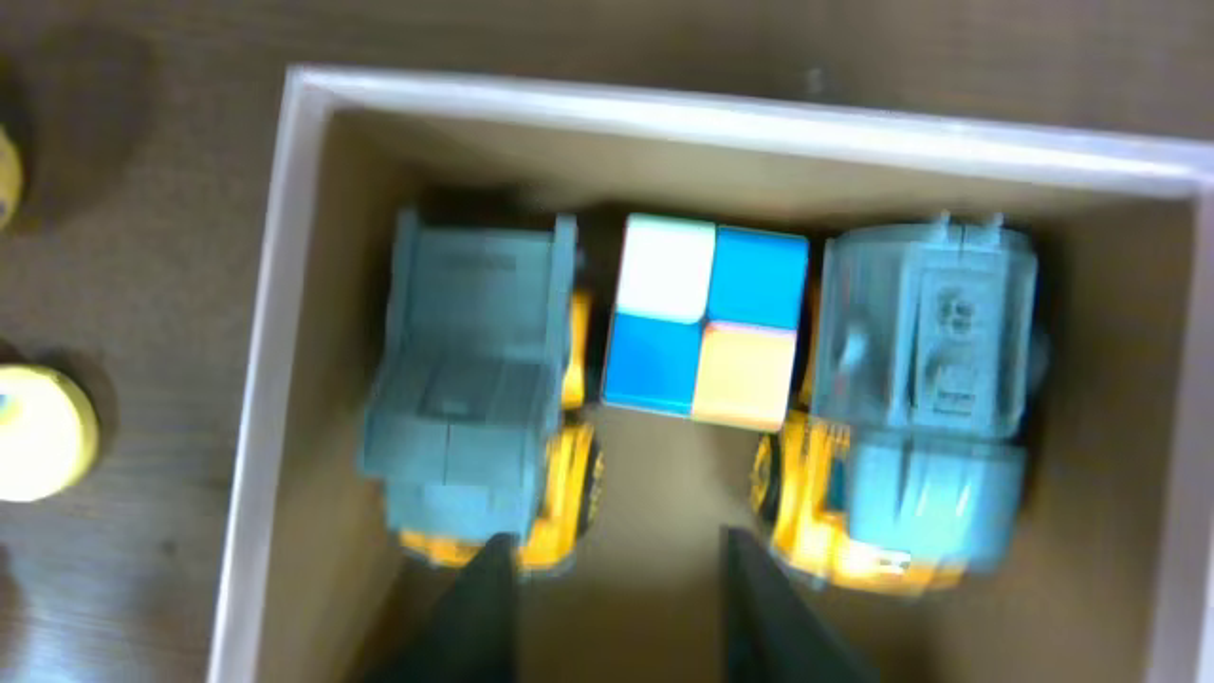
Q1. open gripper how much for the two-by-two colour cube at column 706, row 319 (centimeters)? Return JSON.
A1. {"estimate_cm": 5.0}

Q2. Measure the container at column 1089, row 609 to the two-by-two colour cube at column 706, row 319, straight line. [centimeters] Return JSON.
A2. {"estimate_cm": 10.8}

